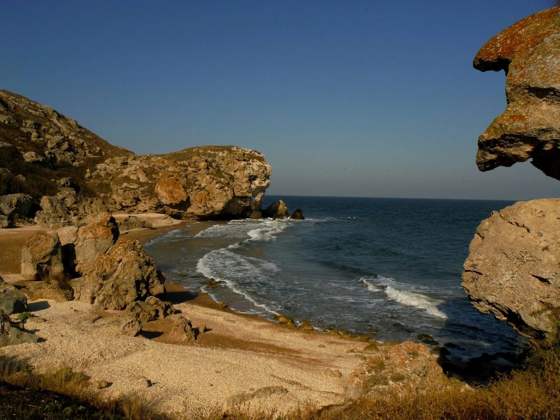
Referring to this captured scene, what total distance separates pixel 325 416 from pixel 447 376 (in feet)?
10.8

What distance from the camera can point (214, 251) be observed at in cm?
2942

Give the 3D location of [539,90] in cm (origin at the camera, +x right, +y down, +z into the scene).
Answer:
(392, -180, 543)

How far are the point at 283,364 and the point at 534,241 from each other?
22.1 ft

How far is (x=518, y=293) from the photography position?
19.8ft

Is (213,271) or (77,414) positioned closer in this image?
(77,414)

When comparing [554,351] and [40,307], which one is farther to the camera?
[40,307]

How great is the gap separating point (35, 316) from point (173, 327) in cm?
378

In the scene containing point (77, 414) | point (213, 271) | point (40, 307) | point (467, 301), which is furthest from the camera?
point (213, 271)

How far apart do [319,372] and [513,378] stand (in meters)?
4.82

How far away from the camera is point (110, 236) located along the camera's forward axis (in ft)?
50.6

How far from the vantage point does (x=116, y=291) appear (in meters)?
12.6

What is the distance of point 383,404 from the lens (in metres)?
5.78

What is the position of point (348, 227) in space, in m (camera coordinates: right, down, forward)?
(10.83, 2.82, 56.53)

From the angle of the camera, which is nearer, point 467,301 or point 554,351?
point 554,351

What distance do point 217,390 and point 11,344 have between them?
16.1ft

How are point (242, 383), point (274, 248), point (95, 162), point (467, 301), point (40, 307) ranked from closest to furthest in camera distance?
point (242, 383), point (40, 307), point (467, 301), point (274, 248), point (95, 162)

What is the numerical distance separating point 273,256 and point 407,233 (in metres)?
27.9

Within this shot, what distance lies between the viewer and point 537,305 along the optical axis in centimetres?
583

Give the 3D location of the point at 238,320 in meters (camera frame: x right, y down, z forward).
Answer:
(-1.62, 4.32, 14.02)

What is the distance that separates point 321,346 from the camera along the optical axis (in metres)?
12.0

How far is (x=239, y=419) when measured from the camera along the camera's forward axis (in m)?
5.59

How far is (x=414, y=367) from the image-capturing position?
6789mm
